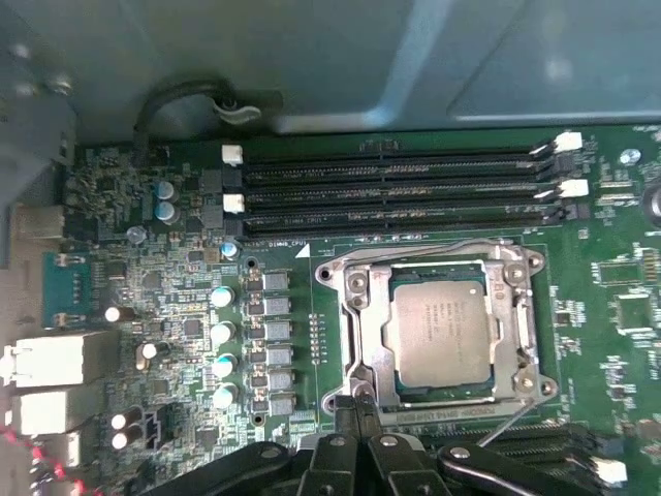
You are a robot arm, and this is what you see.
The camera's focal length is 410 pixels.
Query: what depth is the silver cpu cover located at (362, 310) at
Options: 0.055 meters | 0.174 meters | 0.098 meters | 0.031 meters
Result: 0.174 meters
Query: How much distance separates the camera from the point at (639, 112)?
Options: 0.288 meters | 0.449 meters | 0.699 meters | 0.185 meters
Result: 0.185 meters
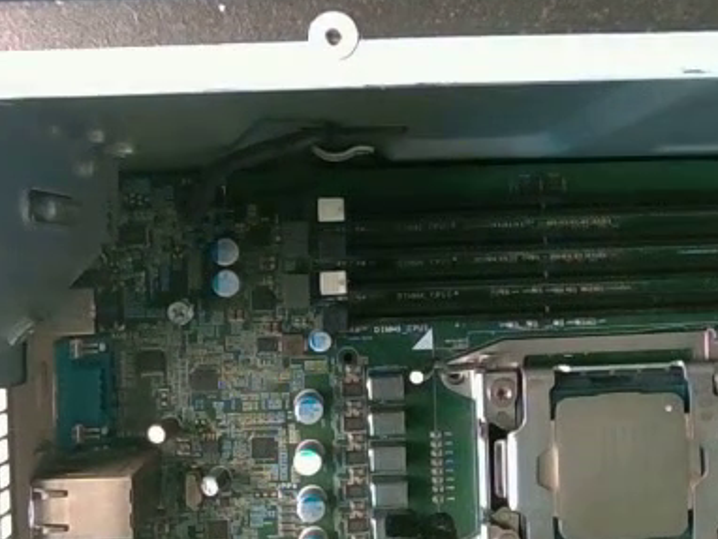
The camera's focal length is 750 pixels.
Query: what depth is the cpu located at (623, 466) at
Options: 0.468 meters | 0.219 meters | 1.000 meters
Result: 0.219 meters
Query: How much distance separates the camera from the cover located at (517, 438)?
Options: 0.219 meters | 0.457 meters | 0.954 meters
Result: 0.219 meters
